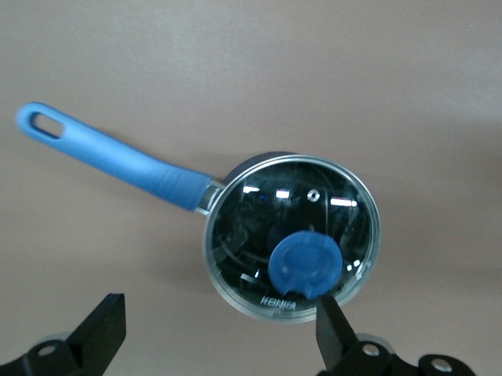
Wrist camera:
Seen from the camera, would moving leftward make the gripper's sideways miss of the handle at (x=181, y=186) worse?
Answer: no
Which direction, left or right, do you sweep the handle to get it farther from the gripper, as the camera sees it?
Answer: left
